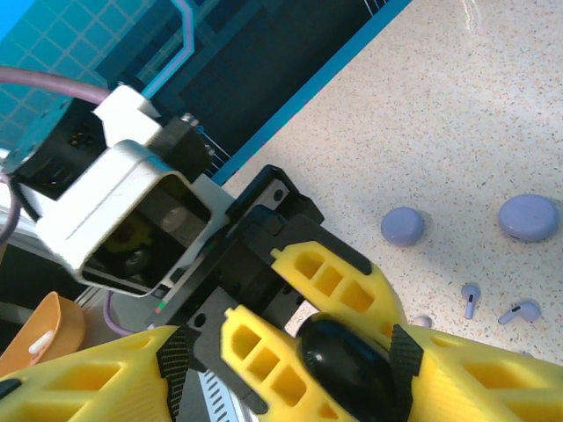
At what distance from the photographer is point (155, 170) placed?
99 mm

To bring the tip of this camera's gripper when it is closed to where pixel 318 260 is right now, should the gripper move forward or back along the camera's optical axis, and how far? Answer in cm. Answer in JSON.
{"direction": "forward", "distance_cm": 4.4}

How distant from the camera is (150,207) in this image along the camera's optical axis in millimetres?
104

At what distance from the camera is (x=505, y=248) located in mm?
345

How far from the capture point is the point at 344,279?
0.423 ft

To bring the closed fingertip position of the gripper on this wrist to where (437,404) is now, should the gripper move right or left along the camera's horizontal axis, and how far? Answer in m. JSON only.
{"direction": "right", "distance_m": 0.029}

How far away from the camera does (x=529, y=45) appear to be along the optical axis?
45.3 cm

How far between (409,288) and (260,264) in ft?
0.888

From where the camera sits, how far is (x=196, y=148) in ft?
0.395

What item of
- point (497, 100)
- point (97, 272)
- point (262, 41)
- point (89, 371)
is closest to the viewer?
point (89, 371)

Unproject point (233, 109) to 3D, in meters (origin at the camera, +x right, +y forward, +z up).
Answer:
(-0.103, 0.720, 0.220)

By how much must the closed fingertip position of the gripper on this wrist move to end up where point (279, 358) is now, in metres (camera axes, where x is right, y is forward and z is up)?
(-0.003, 0.032, -0.018)

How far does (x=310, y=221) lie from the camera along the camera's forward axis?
0.141 meters

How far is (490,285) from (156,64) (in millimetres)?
616

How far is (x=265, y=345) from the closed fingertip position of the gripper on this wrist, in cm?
3.6

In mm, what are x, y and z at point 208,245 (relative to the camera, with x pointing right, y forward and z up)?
(-34, 158, -14)

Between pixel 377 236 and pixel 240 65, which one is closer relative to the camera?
pixel 377 236

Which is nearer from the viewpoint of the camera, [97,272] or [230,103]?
[97,272]

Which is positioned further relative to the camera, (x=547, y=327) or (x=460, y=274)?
(x=460, y=274)

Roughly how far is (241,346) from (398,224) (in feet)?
1.053

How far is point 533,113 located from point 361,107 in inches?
10.05

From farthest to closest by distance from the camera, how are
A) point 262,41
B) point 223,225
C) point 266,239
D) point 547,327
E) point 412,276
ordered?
point 262,41 > point 412,276 > point 547,327 > point 223,225 > point 266,239

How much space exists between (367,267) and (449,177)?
349mm

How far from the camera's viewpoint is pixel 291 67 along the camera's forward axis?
0.722m

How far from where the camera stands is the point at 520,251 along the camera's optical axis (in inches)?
13.23

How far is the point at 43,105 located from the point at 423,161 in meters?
0.582

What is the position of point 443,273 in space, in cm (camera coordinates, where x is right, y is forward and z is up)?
(17.3, 36.8, -6.4)
